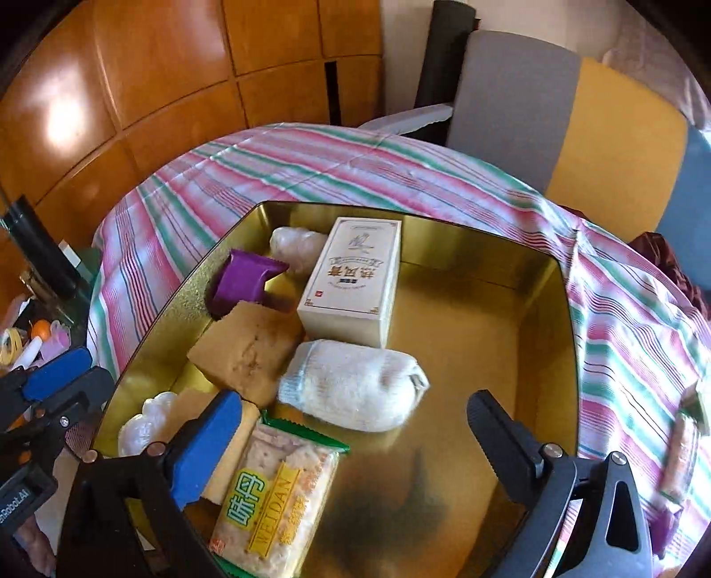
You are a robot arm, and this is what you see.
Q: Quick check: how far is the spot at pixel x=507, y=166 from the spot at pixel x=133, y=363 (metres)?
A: around 0.964 metres
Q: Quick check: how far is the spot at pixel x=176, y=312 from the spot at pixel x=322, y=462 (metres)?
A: around 0.151 metres
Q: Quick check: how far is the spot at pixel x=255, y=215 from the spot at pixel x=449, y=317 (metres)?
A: around 0.196 metres
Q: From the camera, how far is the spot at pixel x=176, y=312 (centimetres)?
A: around 17.8 centimetres
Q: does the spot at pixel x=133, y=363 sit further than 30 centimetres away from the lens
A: no
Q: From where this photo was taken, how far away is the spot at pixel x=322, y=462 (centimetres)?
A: around 13.2 centimetres
